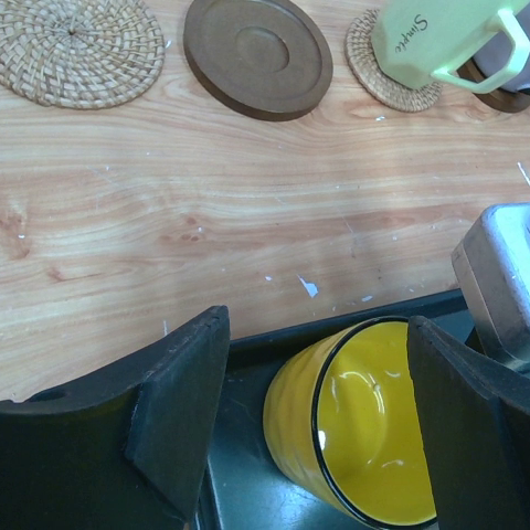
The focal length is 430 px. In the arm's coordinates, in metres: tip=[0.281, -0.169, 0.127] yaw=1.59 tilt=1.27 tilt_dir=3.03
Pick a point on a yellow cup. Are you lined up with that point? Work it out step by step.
Yellow cup: at (340, 416)
Where the gripper would land, going straight down: (245, 365)
Error right in the image ≈ 0.061 m
Error up in the image ≈ -0.025 m
Image right, in the arm's axes = (cos(yaw), sin(yaw)) = (cos(1.59), sin(1.59)) = (-0.019, 1.000)
Image up, in the arm's axes = (-sin(yaw), cos(yaw)) = (-1.000, -0.019)
Move = error right × image right + error up × image up = 0.061 × (-0.019, 1.000) + (-0.025) × (-1.000, -0.019) = (0.024, 0.061) m
Target = tip + move = (0.281, -0.169) + (0.024, 0.061) = (0.305, -0.108) m
Distance to move = √(0.024² + 0.061²) = 0.066 m
Lined up (within 0.02 m)? 0.066 ≥ 0.02, so no
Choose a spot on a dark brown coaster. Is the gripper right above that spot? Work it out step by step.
Dark brown coaster: at (260, 55)
Where the gripper would land, going straight down: (245, 365)
Error right in the image ≈ -0.012 m, after correcting for the viewing angle (in raw pixels, the point is right of the landing spot)
Error up in the image ≈ 0.219 m
Image right, in the arm's axes = (cos(yaw), sin(yaw)) = (cos(1.59), sin(1.59)) = (-0.019, 1.000)
Image up, in the arm's axes = (-sin(yaw), cos(yaw)) = (-1.000, -0.019)
Move = error right × image right + error up × image up = -0.012 × (-0.019, 1.000) + 0.219 × (-1.000, -0.019) = (-0.219, -0.016) m
Target = tip + move = (0.281, -0.169) + (-0.219, -0.016) = (0.062, -0.185) m
Distance to move = √((-0.219)² + (-0.016)²) = 0.220 m
Lined up (within 0.02 m)? 0.220 ≥ 0.02, so no
